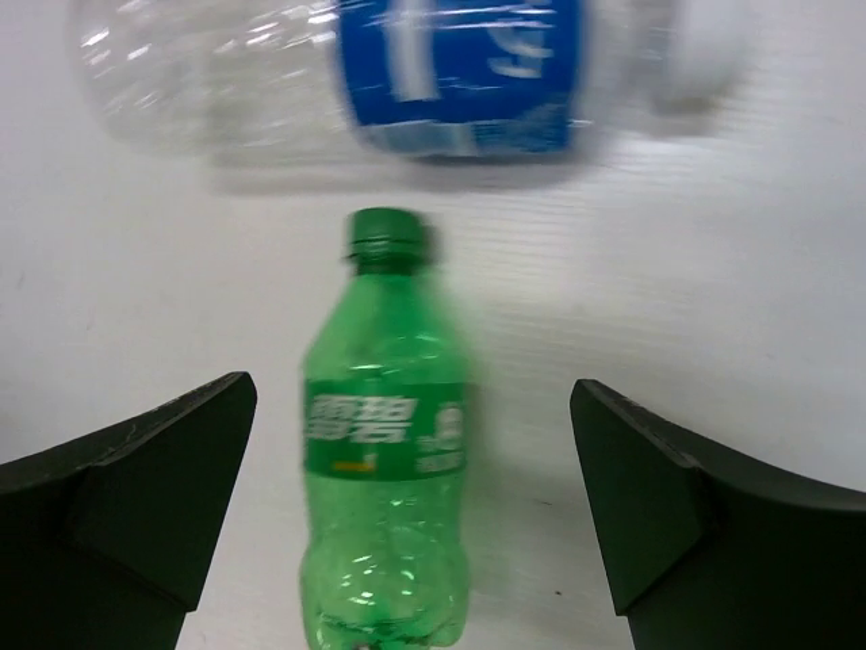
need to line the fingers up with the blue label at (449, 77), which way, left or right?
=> Looks like right.
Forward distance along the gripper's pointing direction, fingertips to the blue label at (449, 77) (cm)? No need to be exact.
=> Looks like 7 centimetres.
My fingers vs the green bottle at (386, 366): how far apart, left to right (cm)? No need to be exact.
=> Roughly 1 centimetre to the left.
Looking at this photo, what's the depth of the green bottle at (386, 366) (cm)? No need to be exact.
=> Roughly 17 centimetres from the viewpoint.
